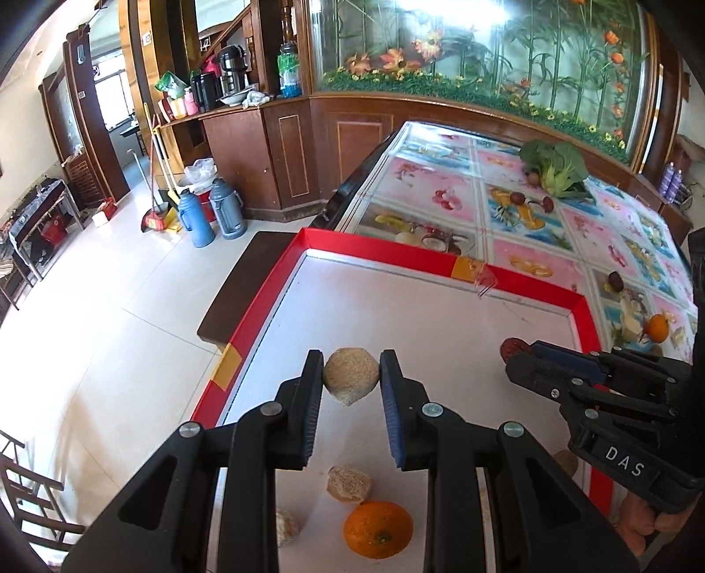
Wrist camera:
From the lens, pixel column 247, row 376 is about 16.0 centimeters away.
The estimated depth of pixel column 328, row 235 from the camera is 21.3 centimeters.
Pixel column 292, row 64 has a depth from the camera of 92.9 centimeters.
